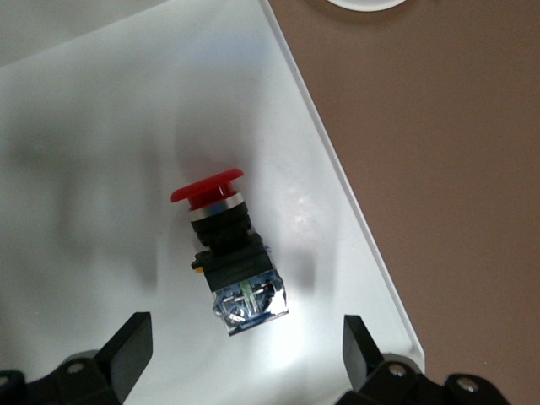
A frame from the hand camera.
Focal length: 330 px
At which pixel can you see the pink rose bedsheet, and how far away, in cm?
I can't spot any pink rose bedsheet.
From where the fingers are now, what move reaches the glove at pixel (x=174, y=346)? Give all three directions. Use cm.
I don't see the glove anywhere in the frame.
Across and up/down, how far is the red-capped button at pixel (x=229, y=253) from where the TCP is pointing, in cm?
left 1.0 centimetres and up 3.5 centimetres
